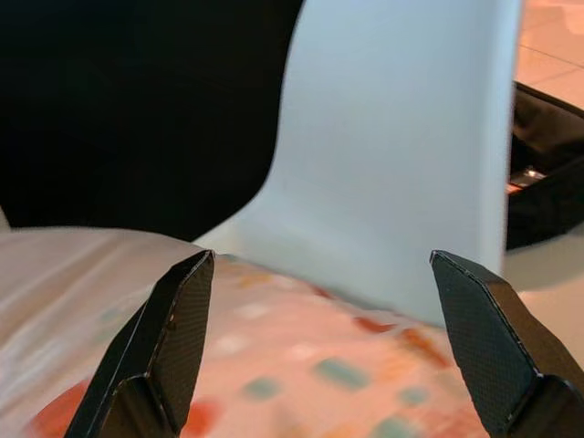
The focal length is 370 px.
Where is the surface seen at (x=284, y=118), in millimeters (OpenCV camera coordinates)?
(-12, -140, 541)

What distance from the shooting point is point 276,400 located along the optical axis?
0.20 meters

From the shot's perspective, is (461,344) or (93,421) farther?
(461,344)

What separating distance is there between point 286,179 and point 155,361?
1.629 feet

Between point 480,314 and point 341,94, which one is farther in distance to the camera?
point 341,94

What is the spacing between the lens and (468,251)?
28.6 cm

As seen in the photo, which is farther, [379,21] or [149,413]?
[379,21]

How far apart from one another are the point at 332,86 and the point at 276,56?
0.382 ft

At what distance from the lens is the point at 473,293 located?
89 mm

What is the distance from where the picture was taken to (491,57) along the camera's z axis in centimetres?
25.1

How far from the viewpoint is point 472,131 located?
27.1 centimetres

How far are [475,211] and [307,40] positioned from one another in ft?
1.03

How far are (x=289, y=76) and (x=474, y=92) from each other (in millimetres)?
295

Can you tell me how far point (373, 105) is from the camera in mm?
382

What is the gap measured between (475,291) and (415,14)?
309 mm

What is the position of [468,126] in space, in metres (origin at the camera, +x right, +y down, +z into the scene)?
(0.131, -0.065, 0.274)

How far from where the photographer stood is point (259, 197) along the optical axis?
60.8 centimetres

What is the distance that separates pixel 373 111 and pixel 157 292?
343 mm

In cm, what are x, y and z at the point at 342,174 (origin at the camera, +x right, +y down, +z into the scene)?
(6.1, -4.8, 44.6)

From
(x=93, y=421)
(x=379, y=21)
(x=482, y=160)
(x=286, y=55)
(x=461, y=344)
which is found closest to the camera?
(x=93, y=421)

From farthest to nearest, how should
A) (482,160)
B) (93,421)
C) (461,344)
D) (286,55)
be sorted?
(286,55)
(482,160)
(461,344)
(93,421)

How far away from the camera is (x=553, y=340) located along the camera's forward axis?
2.84 inches

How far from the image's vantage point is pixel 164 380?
0.07 metres
